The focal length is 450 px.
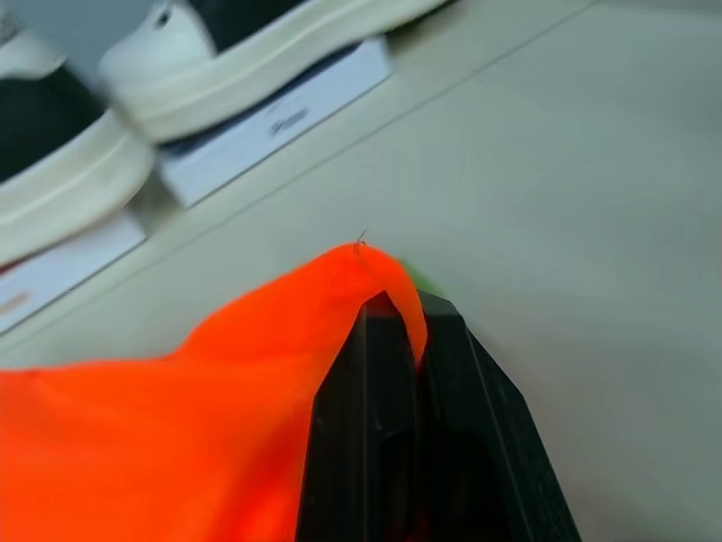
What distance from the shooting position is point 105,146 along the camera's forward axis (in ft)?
0.811

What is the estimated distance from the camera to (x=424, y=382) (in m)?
0.065

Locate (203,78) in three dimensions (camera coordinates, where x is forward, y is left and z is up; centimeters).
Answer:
(27.6, 9.8, 12.1)

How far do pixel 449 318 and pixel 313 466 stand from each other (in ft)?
0.105

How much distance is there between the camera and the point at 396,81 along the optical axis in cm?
31.0

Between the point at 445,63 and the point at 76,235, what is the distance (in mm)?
259

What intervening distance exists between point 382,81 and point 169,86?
0.467ft

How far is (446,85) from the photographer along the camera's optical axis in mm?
281

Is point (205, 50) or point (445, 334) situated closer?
point (445, 334)

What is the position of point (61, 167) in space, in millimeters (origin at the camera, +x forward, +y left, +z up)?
(235, 159, 56)

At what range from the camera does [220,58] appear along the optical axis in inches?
10.83

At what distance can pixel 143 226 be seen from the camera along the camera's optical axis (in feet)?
0.939

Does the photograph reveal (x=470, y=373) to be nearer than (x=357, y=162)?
Yes

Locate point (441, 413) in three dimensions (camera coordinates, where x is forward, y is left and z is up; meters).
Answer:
(0.061, -0.011, -0.019)

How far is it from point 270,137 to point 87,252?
0.134 m

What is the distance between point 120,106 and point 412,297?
0.281 metres

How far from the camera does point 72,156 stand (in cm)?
23.5

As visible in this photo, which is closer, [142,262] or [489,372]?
[489,372]

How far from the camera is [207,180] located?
28.8 cm

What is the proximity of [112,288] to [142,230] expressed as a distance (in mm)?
44

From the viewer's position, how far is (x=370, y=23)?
0.303 metres

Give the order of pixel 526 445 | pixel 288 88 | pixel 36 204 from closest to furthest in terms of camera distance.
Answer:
pixel 526 445
pixel 36 204
pixel 288 88

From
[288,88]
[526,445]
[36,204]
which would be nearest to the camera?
[526,445]
